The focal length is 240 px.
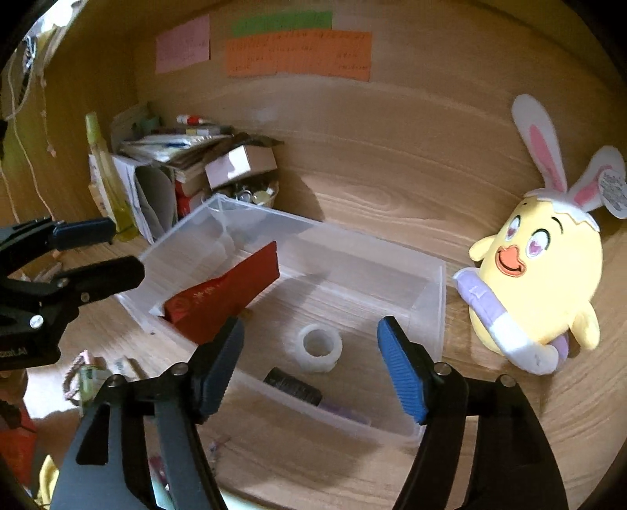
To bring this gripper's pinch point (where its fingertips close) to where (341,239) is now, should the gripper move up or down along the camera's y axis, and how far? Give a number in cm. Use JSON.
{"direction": "up", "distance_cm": 5.7}

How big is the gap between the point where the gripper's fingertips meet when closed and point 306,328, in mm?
75

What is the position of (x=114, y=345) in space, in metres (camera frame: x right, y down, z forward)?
(-0.217, 0.095, 0.193)

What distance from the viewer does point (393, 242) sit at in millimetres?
332

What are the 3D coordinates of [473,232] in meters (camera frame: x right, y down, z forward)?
(0.220, -0.038, 0.269)

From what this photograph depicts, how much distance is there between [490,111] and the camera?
0.170m

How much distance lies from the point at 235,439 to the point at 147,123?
20.19 inches

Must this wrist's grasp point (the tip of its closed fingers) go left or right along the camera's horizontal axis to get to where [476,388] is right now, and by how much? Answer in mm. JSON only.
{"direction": "right", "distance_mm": 60}

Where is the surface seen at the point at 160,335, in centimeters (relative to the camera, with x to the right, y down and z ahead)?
(-15.7, 7.9, 21.3)

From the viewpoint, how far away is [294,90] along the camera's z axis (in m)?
0.252

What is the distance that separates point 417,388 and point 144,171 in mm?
334

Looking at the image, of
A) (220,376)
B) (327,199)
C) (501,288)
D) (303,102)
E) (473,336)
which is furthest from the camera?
(327,199)

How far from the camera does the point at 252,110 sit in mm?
290

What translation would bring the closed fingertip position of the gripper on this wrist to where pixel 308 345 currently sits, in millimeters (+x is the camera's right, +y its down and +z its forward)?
(-1, 37, 74)

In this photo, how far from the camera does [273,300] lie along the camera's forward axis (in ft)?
0.840

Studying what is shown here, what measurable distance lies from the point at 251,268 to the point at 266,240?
6.1cm

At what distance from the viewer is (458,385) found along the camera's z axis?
0.203 ft

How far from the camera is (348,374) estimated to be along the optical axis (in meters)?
0.199

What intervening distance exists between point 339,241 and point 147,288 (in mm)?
193

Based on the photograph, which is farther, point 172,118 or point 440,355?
point 172,118

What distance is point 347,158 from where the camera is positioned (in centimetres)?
28.8

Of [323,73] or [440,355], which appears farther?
[323,73]

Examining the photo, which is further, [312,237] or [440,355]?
[312,237]

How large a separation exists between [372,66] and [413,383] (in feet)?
0.953

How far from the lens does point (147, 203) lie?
0.863 feet

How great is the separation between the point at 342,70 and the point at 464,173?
0.188 meters

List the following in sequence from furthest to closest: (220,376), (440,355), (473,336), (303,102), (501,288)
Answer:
(303,102), (473,336), (501,288), (440,355), (220,376)
